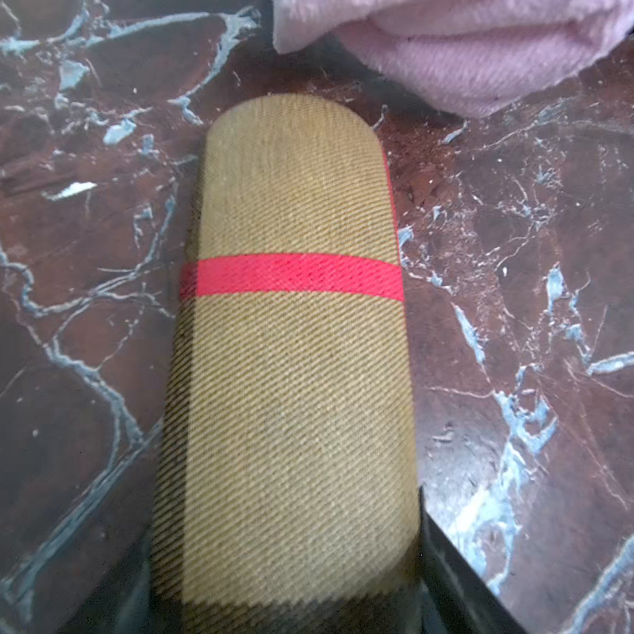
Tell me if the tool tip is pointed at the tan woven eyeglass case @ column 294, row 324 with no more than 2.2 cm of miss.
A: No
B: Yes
A
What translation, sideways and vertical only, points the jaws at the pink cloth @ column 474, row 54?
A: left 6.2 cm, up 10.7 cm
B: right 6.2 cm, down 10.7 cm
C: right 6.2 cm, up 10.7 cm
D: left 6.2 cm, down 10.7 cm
C
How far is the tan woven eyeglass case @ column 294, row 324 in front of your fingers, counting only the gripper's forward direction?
0.8 cm
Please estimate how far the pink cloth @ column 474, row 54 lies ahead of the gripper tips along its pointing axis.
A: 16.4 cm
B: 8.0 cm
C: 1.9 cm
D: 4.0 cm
B
